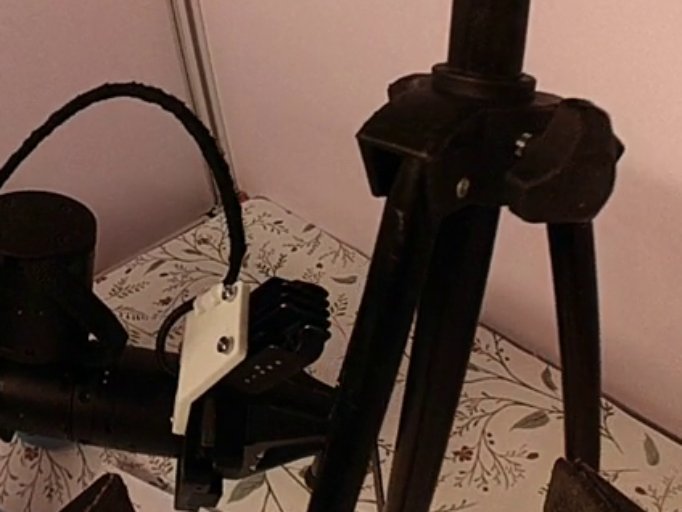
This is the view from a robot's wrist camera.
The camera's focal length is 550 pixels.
At what distance from the camera does the point at (510, 165) appear (centimetres)?
11 centimeters.
Of the point at (420, 234) and the point at (163, 263), which lies nearer to the camera?
The point at (420, 234).
Which has the larger distance to the camera, the point at (176, 184) or the point at (436, 353)?
The point at (176, 184).
i need the depth for the point at (158, 137)
[centimetres]
67 centimeters.
how far is it the point at (158, 137) to the point at (86, 190)
[centimetres]
12 centimeters.
Please give distance of the point at (420, 234) from the point at (163, 263). [centimetres]
55 centimeters.
More than 200 centimeters between the camera and the point at (86, 190)? True or false?
False.
